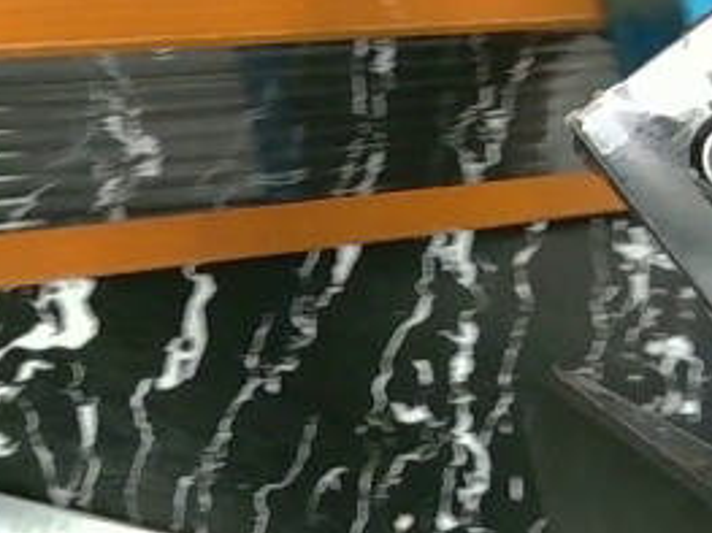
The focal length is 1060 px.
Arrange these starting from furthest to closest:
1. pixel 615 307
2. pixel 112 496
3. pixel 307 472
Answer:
pixel 615 307
pixel 307 472
pixel 112 496

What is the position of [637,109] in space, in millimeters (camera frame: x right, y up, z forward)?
(48, 27, 187)

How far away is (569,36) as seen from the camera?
0.562 meters

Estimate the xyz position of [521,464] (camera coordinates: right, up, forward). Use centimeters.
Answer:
(7.5, -9.1, 49.9)

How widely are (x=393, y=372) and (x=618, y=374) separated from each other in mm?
121

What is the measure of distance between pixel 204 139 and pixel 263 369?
0.106 meters

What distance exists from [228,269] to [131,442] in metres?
0.086

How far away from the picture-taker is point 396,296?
1.613 ft

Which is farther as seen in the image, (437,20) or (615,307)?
(615,307)

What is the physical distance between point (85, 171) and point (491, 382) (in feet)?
0.690

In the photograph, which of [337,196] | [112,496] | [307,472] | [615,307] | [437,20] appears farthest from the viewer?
[615,307]

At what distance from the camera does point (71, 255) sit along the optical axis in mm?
411

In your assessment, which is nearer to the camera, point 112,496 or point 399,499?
point 112,496

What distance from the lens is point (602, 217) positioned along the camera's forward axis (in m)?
0.547

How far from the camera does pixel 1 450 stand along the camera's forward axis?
1.332ft

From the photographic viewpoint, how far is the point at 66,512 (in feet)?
1.230

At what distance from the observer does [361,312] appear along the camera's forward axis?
1.582 ft

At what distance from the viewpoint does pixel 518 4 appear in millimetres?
353

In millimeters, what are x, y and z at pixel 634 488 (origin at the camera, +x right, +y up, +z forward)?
(29, -24, 116)

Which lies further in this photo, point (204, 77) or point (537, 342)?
point (537, 342)

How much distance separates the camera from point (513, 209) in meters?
0.499

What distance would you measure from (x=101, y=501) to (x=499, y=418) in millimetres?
189

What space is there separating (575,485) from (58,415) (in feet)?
1.053
